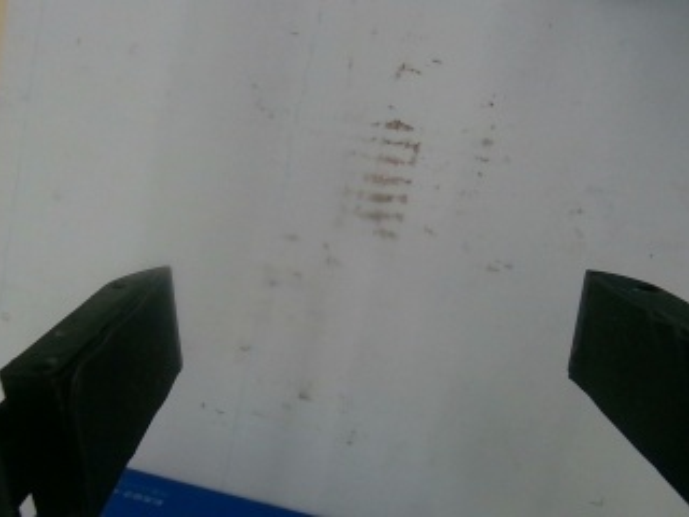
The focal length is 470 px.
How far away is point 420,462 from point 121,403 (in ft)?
0.893

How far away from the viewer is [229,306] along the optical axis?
303 mm

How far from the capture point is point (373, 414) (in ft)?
1.000

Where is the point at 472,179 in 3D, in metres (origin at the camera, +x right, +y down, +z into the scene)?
(0.078, -0.048, 0.288)

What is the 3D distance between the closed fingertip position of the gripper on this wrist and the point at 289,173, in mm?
194

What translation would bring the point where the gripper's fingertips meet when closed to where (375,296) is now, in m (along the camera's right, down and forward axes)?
(0.014, 0.016, 0.184)

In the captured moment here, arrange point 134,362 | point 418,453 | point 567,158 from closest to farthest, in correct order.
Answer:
point 134,362, point 567,158, point 418,453

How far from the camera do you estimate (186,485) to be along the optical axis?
0.314m

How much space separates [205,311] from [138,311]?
0.771 ft

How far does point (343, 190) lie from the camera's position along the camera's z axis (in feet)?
0.959

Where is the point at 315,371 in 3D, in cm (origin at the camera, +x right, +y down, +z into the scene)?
(-1.9, 7.4, 30.4)

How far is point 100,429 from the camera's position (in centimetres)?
6.7

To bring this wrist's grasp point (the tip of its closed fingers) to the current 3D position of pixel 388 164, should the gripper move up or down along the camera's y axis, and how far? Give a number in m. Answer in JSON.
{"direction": "up", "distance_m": 0.065}

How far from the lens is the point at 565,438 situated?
30.0cm

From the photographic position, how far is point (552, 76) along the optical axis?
0.280 metres

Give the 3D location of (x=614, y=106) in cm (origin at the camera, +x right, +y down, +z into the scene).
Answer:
(15.9, -9.0, 28.0)

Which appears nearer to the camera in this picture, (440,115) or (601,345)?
(601,345)

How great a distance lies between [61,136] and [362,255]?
0.694ft

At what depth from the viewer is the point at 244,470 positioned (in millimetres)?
313

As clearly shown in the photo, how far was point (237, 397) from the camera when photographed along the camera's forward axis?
30.8cm

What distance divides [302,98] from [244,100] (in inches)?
1.44

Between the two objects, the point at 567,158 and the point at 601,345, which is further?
the point at 567,158

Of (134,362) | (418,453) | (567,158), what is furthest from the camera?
(418,453)

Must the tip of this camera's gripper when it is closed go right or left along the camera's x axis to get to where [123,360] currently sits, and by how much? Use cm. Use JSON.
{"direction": "left", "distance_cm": 4.1}

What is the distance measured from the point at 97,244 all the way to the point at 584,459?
34.5 centimetres

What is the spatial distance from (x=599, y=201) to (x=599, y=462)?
0.165 m

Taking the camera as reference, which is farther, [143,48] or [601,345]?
[143,48]
